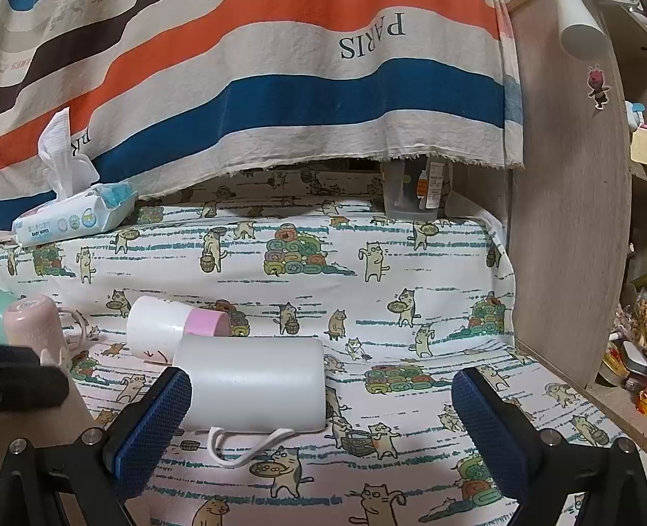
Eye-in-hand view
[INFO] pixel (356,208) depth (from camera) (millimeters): 460
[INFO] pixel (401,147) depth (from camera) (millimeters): 316
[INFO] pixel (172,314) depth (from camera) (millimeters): 305
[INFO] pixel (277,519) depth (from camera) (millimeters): 143
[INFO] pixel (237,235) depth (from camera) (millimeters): 367
